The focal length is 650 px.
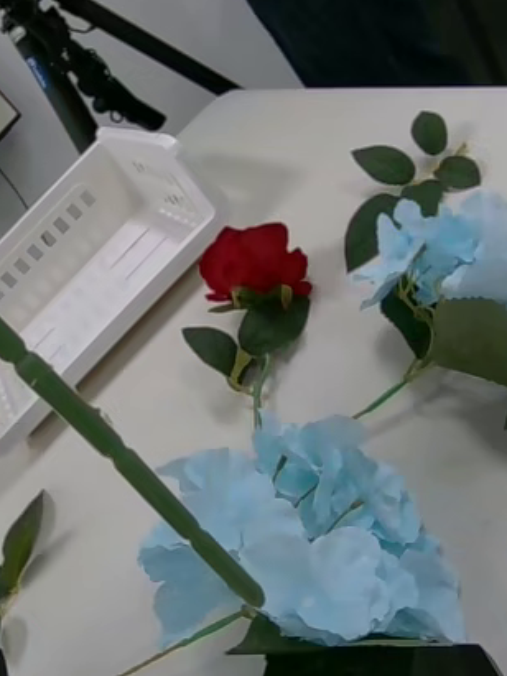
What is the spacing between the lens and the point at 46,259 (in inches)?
33.00

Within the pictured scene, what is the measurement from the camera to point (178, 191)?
2.361ft

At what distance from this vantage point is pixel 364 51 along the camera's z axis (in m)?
1.087

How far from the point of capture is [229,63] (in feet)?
7.719

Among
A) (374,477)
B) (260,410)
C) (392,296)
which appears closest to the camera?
(374,477)

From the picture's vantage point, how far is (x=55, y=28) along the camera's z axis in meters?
1.070

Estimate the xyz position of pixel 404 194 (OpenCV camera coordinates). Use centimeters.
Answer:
(12.2, -11.7, 54.1)

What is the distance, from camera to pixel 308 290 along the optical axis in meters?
0.543

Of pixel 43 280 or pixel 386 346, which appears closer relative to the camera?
pixel 386 346

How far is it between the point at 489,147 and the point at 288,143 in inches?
11.01

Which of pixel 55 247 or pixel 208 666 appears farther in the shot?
pixel 55 247

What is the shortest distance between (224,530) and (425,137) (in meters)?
0.396

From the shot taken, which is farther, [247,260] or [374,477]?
[247,260]

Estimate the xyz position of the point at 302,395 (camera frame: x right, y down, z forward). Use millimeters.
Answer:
(34, 42, 474)

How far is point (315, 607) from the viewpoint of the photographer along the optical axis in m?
0.269

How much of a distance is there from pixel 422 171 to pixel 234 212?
232mm

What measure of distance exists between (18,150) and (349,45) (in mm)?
1396

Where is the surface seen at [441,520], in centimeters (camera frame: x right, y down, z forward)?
(9.9, 9.7, 35.0)

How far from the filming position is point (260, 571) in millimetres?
272

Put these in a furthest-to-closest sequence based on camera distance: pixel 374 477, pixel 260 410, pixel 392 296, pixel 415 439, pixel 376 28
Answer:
pixel 376 28 → pixel 260 410 → pixel 392 296 → pixel 415 439 → pixel 374 477

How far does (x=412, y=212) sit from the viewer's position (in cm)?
38.6

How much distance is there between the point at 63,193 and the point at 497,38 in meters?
1.793

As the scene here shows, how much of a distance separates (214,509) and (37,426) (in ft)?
1.431
